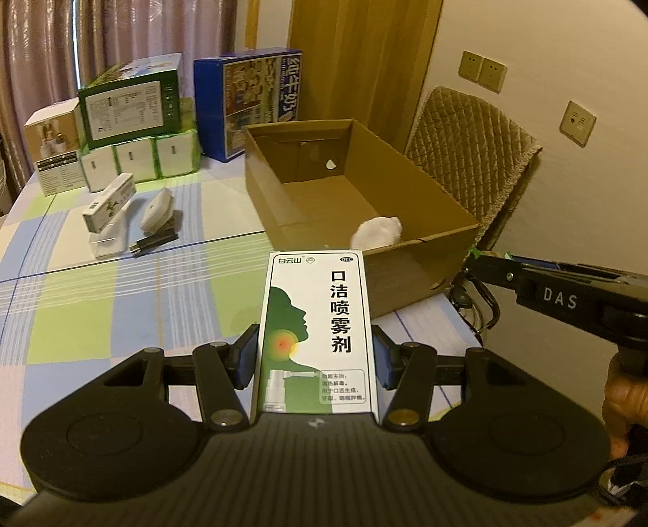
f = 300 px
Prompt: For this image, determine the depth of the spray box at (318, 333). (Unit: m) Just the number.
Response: 0.138

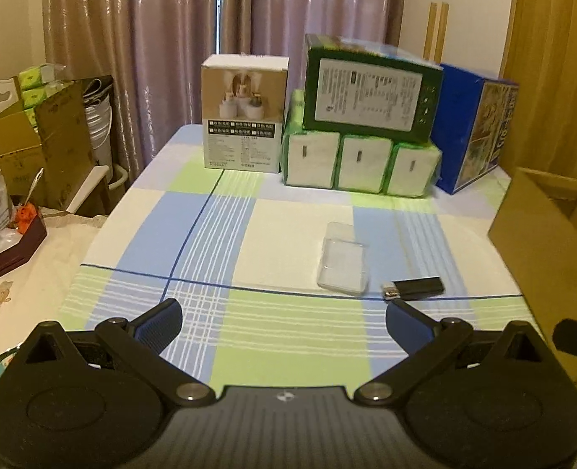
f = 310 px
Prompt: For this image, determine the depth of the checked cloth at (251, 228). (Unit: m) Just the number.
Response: 0.419

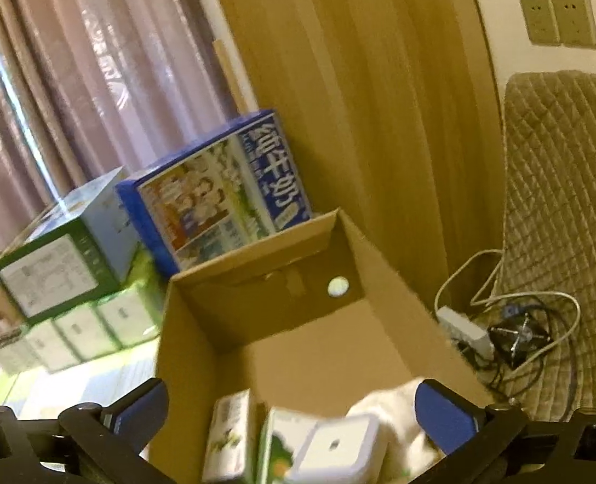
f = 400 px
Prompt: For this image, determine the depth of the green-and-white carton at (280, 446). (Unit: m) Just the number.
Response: 0.304

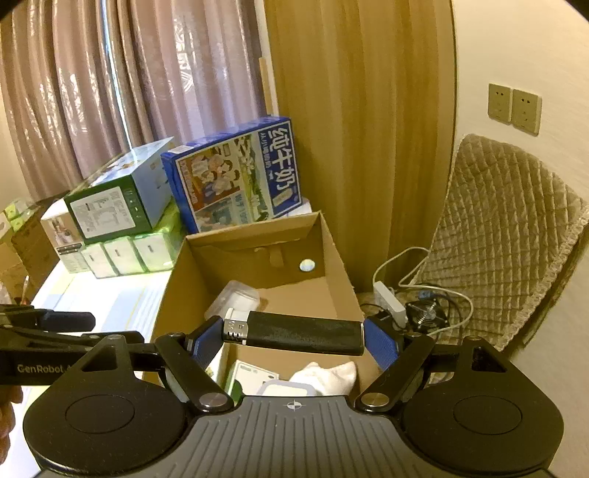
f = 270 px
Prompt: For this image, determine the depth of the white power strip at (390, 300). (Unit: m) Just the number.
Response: 0.736

